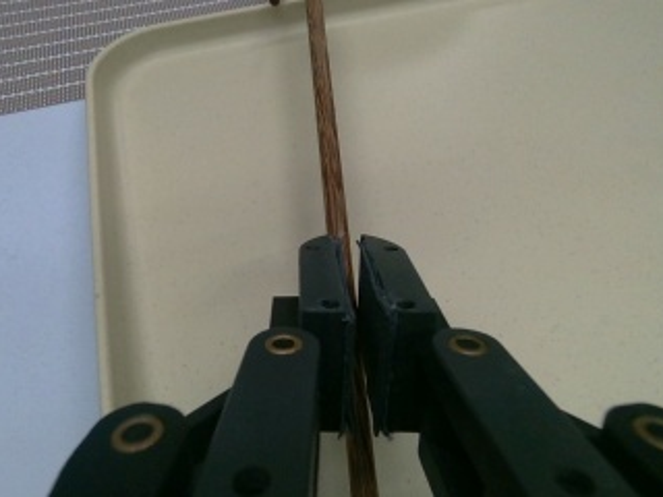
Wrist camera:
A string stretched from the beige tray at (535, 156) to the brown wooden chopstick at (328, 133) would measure 8 cm.
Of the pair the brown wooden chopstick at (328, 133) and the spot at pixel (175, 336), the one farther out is the brown wooden chopstick at (328, 133).
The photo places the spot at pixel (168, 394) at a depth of 12 cm.
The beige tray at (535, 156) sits 17 cm from the camera.
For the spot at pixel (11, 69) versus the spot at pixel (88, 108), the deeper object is the spot at pixel (11, 69).
